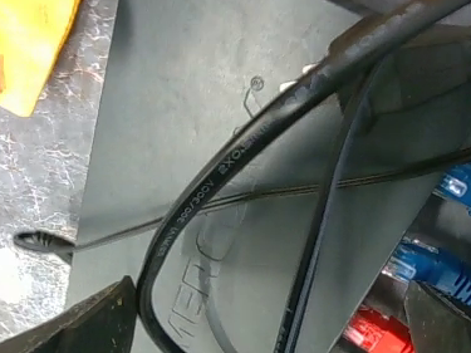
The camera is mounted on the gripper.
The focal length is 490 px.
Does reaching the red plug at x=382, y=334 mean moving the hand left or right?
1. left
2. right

2

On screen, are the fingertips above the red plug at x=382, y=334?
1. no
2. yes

2

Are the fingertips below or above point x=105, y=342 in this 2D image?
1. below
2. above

2

